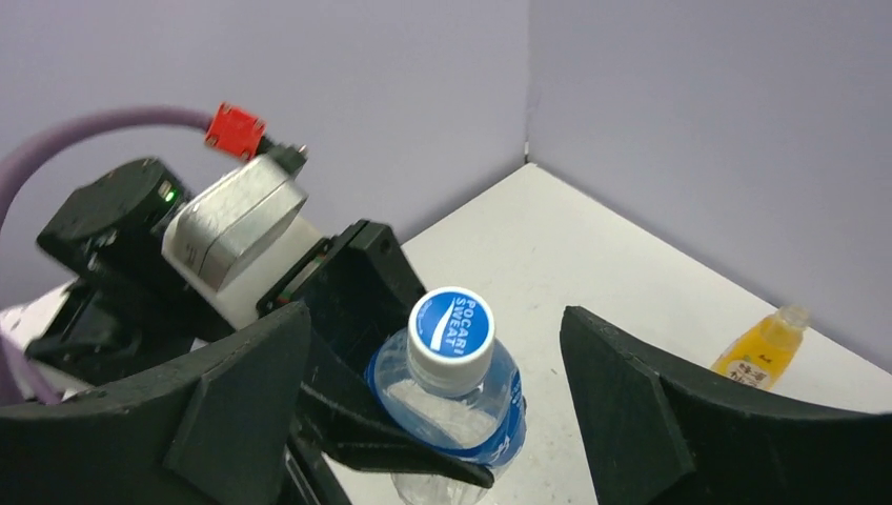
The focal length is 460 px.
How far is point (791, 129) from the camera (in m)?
0.59
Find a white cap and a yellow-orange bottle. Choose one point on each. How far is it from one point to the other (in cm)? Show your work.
White cap: pixel (450, 318), depth ≈ 15.3 cm
Yellow-orange bottle: pixel (753, 362), depth ≈ 54.4 cm
Offset in the image plane ≈ 38.8 cm
Depth offset = 54.4 - 15.3 = 39.1 cm
Total distance = √(offset in the image plane² + depth offset²) = √(38.8² + 39.1²) = 55.1 cm
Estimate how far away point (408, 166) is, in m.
0.85
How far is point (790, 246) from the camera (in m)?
0.68
